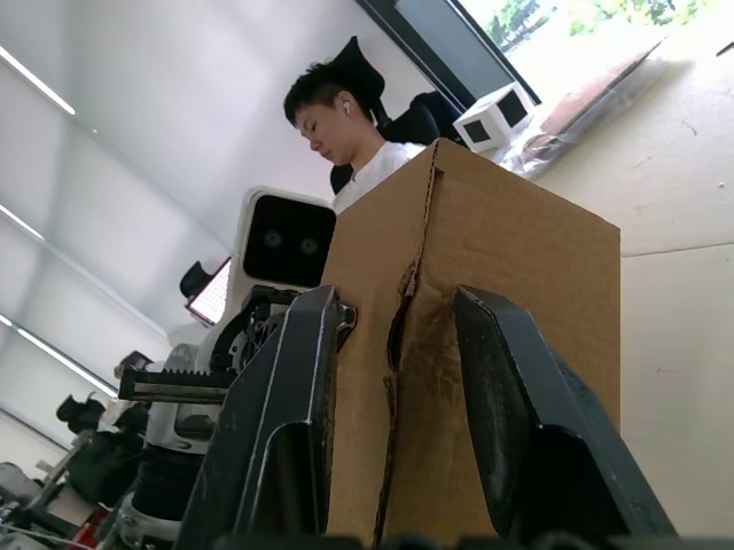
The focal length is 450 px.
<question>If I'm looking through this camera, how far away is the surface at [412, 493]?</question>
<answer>8.9 centimetres.</answer>
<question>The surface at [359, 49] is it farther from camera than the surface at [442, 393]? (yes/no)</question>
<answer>Yes.</answer>
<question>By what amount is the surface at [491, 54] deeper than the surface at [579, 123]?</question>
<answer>54.3 centimetres.</answer>
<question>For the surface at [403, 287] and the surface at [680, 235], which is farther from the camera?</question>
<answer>The surface at [680, 235].</answer>
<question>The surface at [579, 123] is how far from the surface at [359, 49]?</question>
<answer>73.2 centimetres.</answer>
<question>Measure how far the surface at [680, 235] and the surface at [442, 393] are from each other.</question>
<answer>27.8 centimetres.</answer>
